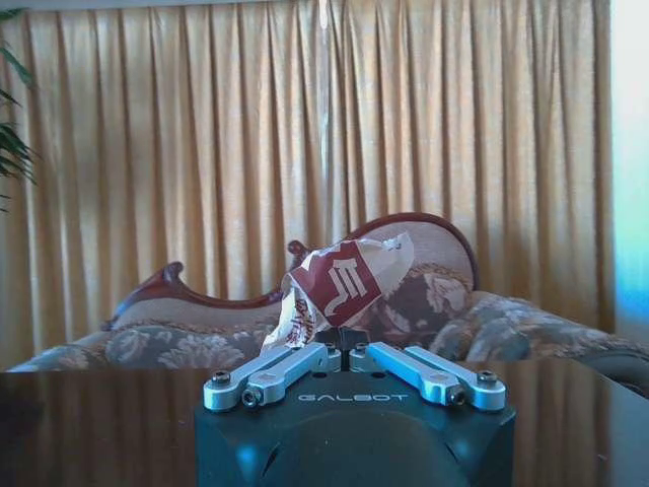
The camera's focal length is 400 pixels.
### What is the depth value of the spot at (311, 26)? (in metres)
2.29

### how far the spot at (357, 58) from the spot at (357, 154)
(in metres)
0.56

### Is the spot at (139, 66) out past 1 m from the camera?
Yes.

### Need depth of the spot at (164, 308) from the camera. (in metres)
1.73

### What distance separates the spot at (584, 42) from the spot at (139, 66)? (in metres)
2.61

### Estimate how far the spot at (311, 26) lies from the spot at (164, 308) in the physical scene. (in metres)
1.76

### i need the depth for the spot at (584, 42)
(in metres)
2.29

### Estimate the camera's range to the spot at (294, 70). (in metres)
2.30

